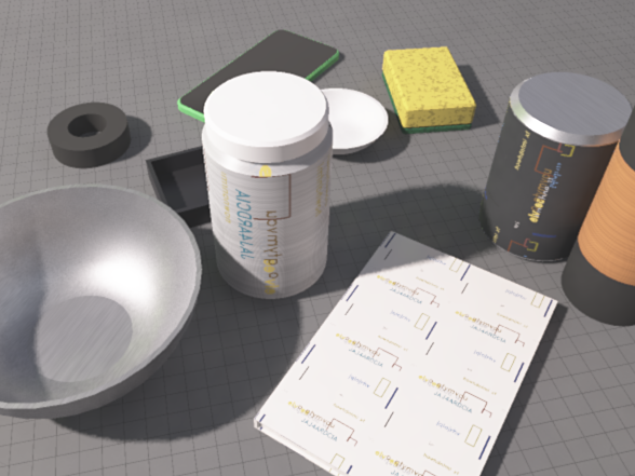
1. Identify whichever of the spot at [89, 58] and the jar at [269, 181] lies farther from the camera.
The spot at [89, 58]
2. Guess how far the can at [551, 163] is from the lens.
About 417 millimetres
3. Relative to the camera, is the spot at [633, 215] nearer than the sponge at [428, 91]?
Yes
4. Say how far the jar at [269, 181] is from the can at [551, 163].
About 174 millimetres
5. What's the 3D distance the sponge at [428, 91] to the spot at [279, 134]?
About 251 millimetres
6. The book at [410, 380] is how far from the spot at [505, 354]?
About 61 millimetres
